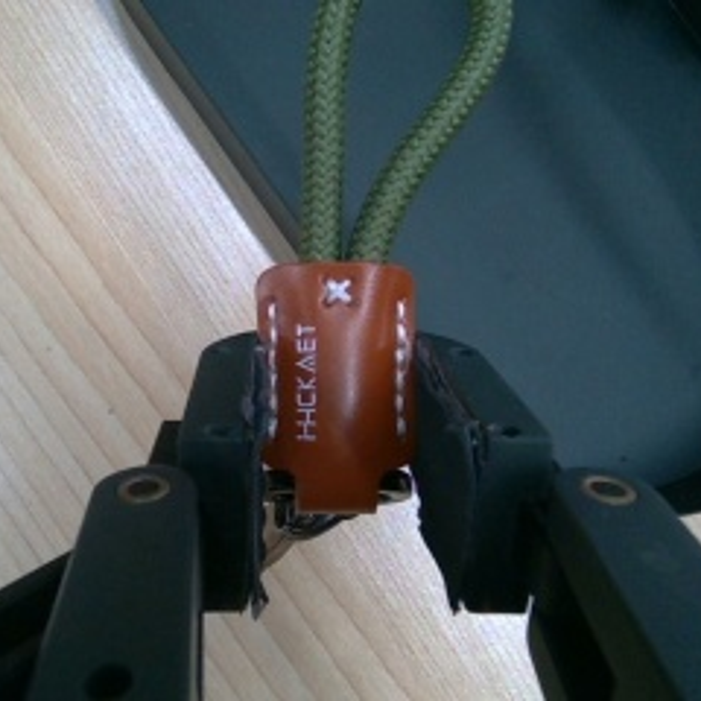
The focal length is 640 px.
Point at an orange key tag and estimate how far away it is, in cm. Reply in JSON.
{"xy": [337, 328], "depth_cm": 9.2}
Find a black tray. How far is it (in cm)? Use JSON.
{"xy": [649, 243], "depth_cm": 20.2}
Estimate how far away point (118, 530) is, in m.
0.06
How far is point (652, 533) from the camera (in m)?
0.06
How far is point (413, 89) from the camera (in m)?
0.20
